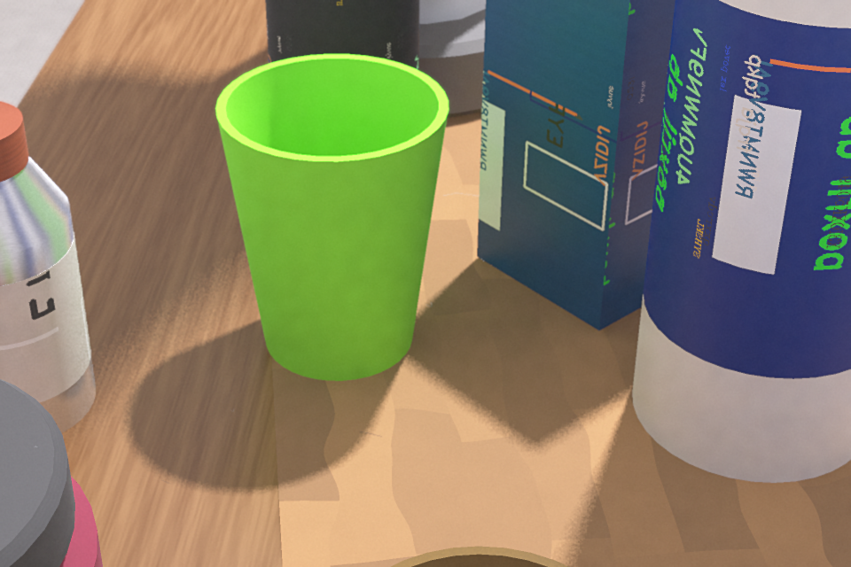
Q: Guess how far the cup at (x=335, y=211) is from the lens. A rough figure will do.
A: Maybe 45 centimeters.
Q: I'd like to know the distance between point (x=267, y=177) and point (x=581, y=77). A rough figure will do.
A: Roughly 11 centimeters.
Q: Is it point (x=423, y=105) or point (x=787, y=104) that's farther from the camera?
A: Point (x=423, y=105) sits farther back.
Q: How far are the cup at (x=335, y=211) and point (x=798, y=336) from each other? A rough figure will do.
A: Looks like 14 centimeters.
